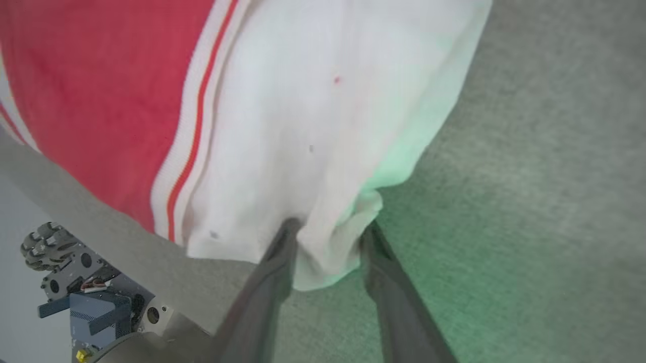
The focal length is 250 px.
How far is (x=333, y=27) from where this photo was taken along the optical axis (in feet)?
0.254

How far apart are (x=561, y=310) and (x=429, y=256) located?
1.93 inches

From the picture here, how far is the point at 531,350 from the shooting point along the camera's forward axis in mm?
89

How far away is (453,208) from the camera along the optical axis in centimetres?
8.9

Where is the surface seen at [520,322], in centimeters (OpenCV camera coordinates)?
(7.2, 5.2, 8.9)

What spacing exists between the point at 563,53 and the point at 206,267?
0.565 ft

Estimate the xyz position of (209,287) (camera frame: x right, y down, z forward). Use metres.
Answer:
(-0.060, 0.056, 0.132)

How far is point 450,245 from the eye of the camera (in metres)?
0.091

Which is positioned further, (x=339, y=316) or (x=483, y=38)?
(x=339, y=316)

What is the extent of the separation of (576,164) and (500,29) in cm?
5.1

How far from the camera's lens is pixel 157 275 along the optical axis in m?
0.143

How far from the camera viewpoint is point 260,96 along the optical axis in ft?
0.285

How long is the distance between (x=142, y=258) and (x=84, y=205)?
54mm

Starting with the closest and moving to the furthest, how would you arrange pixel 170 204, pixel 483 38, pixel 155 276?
pixel 483 38
pixel 170 204
pixel 155 276

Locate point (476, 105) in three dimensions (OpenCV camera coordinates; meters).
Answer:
(0.051, -0.025, 0.083)

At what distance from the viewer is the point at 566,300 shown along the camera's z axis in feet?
0.277

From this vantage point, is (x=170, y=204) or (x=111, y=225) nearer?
(x=170, y=204)

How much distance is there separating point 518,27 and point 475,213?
0.204 ft

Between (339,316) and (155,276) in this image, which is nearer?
(339,316)

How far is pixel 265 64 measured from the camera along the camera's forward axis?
85 mm

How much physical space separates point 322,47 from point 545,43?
72mm

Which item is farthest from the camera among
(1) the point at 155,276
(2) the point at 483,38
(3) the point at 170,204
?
(1) the point at 155,276

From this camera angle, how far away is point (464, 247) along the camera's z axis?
0.295ft
